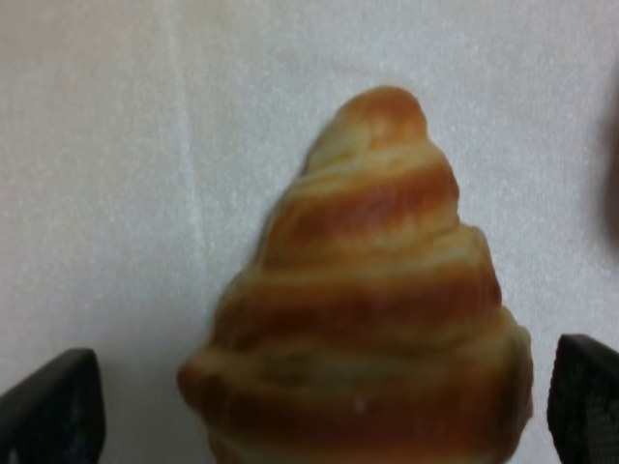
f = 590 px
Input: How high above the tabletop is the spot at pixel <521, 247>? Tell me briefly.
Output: Its height is 0.0 centimeters.
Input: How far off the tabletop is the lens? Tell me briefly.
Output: It's 15.5 centimeters up.
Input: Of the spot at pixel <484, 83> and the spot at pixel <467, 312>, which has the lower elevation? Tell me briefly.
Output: The spot at pixel <484, 83> is lower.
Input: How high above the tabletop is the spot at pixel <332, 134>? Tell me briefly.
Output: It's 1.7 centimeters up.
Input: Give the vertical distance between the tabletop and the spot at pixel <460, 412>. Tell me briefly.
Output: It's 4.6 centimeters up.
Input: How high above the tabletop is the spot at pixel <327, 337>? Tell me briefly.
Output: It's 4.3 centimeters up.
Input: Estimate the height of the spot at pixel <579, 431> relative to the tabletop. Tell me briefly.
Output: Its height is 6.3 centimeters.
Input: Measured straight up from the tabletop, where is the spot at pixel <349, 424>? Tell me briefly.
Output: Its height is 5.0 centimeters.
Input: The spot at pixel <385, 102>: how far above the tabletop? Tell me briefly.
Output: Its height is 1.8 centimeters.
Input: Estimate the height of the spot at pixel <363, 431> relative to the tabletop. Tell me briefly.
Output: It's 5.1 centimeters up.
